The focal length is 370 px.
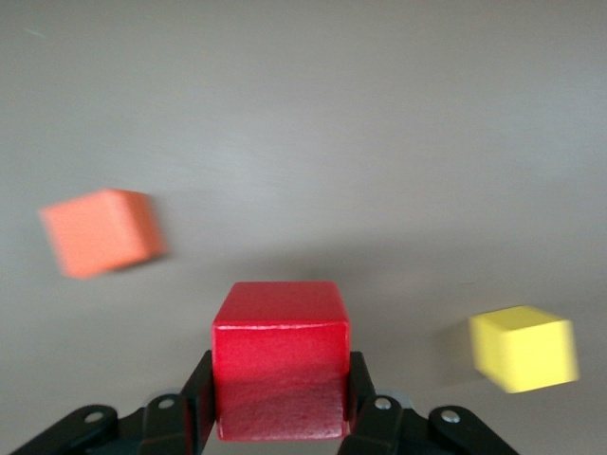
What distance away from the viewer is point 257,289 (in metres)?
0.166

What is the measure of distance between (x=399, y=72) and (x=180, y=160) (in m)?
0.193

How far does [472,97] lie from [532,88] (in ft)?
0.178

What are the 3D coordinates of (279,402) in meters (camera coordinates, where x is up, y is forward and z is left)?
(-0.062, 0.132, 0.010)

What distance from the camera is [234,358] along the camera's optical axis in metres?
0.130

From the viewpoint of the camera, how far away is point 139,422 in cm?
11.3

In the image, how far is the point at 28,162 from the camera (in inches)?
11.18

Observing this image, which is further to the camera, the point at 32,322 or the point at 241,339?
the point at 32,322

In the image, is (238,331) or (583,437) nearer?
(238,331)

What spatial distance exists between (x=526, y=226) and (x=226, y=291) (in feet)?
0.867

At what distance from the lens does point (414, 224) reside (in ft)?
1.018

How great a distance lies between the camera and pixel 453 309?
0.317 meters

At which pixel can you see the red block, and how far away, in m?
(281, 354), 0.130 m

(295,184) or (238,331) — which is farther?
(295,184)

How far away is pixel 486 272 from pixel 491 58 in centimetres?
18.2

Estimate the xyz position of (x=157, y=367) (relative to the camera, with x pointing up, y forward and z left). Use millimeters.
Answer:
(-111, 300, 122)

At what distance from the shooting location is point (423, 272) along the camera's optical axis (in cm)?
31.3

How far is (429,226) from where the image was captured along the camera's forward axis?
0.311 meters
